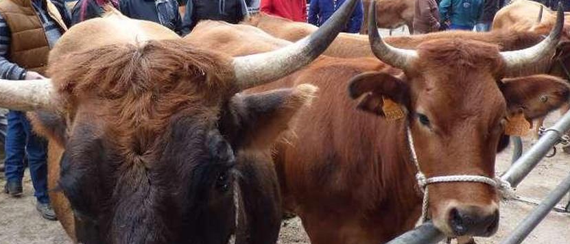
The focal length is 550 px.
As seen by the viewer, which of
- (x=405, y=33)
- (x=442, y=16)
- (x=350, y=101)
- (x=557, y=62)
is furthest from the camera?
(x=405, y=33)

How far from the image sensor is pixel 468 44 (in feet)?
8.55

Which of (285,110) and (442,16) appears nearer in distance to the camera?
(285,110)

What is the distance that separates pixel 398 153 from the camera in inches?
110

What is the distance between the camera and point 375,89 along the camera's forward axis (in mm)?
2573

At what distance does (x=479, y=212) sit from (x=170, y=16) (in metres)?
4.92

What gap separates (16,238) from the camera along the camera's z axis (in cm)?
441

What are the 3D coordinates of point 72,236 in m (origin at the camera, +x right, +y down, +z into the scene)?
(-1.23, 0.66, 3.10)

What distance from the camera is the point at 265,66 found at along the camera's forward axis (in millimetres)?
1890

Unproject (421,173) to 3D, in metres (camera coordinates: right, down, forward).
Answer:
(0.62, 0.23, 2.50)

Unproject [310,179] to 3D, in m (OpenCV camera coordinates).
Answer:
(0.14, 0.32, 3.05)

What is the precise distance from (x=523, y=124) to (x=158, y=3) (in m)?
4.47

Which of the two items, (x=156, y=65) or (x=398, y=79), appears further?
(x=398, y=79)

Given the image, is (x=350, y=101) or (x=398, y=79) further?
(x=350, y=101)

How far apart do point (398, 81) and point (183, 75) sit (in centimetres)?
123

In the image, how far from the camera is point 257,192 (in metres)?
2.57

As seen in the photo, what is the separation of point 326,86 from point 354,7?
153cm

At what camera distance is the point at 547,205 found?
2.29m

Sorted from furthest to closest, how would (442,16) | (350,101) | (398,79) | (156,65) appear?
(442,16) → (350,101) → (398,79) → (156,65)

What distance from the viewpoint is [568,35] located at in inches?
216

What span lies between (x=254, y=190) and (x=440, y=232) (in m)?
1.01

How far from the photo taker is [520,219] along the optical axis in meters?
4.81

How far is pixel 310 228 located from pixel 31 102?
1801 mm
